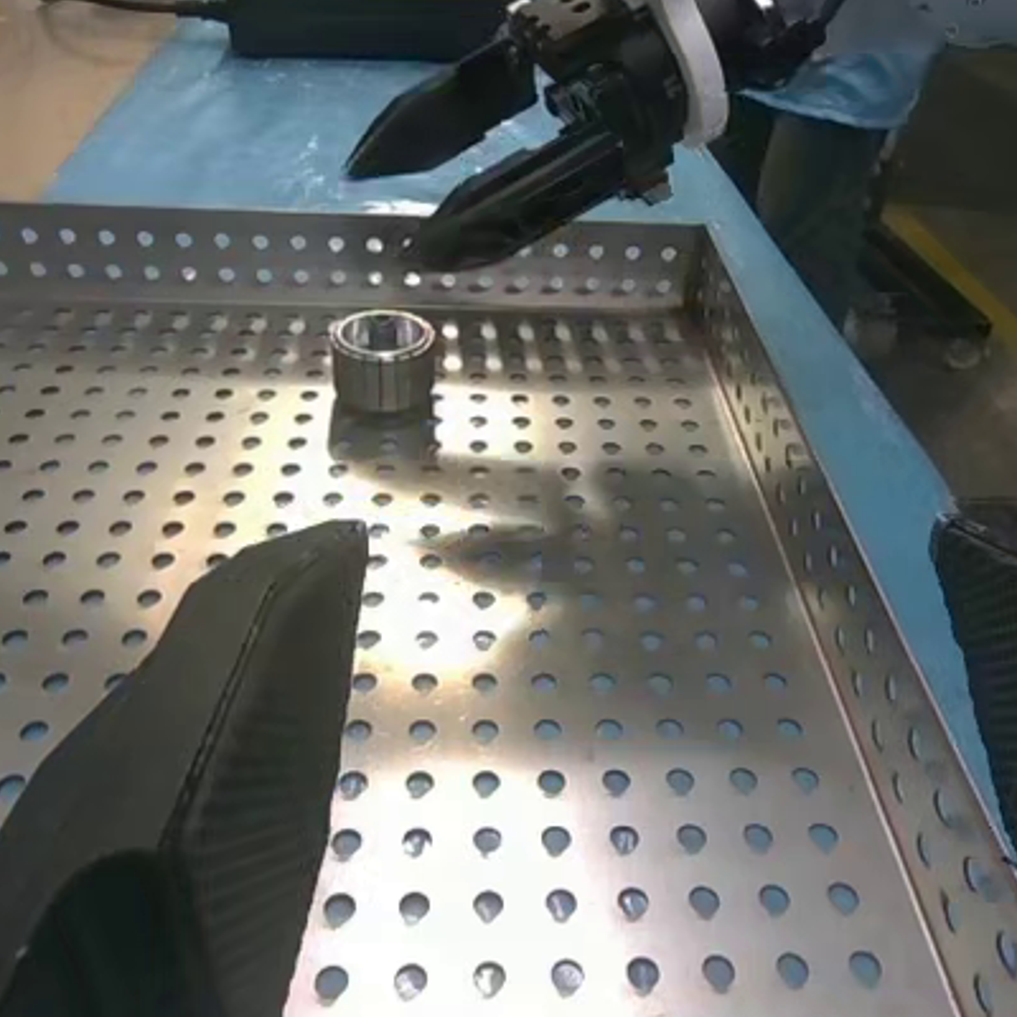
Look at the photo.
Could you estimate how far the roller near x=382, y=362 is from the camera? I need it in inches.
12.8 in

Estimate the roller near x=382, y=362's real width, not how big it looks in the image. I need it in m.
0.033 m

